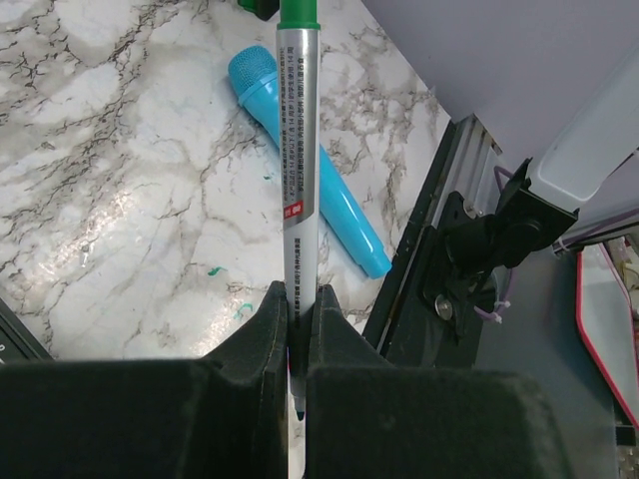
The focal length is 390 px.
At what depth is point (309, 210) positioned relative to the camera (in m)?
0.106

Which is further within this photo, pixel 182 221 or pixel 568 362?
pixel 568 362

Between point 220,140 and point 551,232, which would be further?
point 551,232

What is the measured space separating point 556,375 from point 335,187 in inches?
18.41

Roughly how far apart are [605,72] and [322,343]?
0.670 metres

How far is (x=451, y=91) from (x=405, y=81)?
130 millimetres

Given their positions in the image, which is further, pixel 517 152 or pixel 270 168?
pixel 517 152

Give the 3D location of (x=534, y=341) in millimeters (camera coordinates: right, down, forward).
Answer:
(309, 142, 564)

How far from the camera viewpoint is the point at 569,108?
0.604 m

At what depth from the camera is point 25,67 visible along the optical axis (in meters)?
0.251

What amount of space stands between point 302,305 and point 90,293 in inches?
7.03

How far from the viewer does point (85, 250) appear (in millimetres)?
239

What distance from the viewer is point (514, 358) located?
0.515 m

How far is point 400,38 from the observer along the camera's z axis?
63.1cm

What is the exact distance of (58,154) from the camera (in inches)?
9.71

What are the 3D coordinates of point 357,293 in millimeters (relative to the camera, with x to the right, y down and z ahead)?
(34, 48, 376)

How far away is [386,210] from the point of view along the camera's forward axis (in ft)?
1.470

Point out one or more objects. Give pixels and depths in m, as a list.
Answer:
- marker (298, 150): 0.099 m
